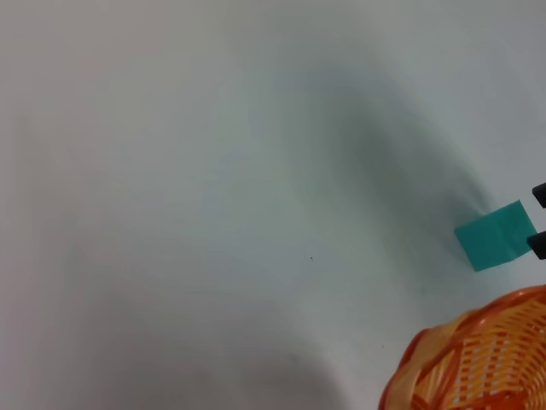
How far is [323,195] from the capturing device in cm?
37.5

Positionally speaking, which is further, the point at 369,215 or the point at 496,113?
the point at 496,113

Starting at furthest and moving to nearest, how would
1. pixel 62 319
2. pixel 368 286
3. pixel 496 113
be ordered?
pixel 496 113, pixel 368 286, pixel 62 319

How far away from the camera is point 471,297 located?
1.304ft

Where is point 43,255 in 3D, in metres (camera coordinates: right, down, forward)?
(-0.135, 0.026, 0.311)

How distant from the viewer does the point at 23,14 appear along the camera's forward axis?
0.34m

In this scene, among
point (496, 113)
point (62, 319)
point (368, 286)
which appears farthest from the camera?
point (496, 113)

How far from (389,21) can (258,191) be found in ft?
0.63

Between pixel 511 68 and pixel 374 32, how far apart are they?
0.14 m

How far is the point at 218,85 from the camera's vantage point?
36.7cm

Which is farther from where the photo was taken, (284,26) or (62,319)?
(284,26)

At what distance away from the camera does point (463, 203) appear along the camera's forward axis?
41.7cm

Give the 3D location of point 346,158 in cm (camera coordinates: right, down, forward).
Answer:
(5.5, -3.9, 38.7)

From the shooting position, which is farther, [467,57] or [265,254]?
[467,57]

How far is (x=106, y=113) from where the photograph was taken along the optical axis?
1.114 feet

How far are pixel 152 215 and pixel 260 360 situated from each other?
11.6 cm

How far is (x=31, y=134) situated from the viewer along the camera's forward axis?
32.3cm

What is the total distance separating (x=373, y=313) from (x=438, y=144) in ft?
0.49

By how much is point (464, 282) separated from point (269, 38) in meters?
0.23

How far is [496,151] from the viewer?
445 millimetres

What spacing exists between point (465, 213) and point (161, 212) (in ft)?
0.78

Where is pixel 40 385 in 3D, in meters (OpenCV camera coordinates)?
(-0.130, 0.098, 0.295)

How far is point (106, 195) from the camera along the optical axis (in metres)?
0.33
